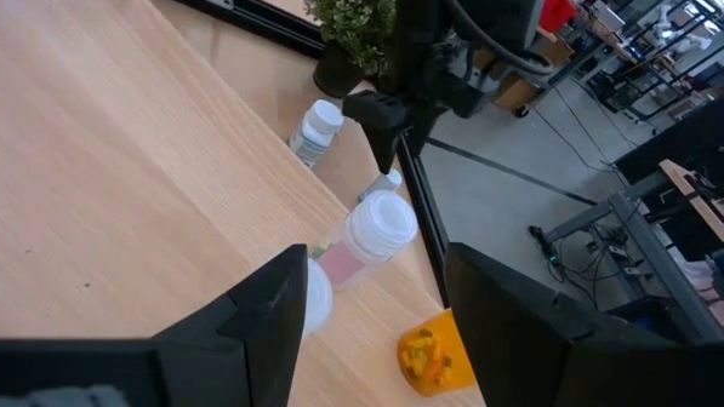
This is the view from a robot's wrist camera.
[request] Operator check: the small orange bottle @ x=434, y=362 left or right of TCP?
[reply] Going by the photo, right.
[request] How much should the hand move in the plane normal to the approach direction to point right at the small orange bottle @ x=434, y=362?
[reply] The gripper should go 4 centimetres to the right and 11 centimetres down.
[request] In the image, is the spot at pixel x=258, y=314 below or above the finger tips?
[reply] In the image, the spot at pixel x=258, y=314 is below the finger tips.
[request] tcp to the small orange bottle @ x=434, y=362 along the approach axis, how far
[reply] Roughly 7 centimetres ahead of the tips.
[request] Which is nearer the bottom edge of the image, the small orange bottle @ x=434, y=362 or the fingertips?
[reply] The small orange bottle @ x=434, y=362 is closer to the bottom edge than the fingertips.
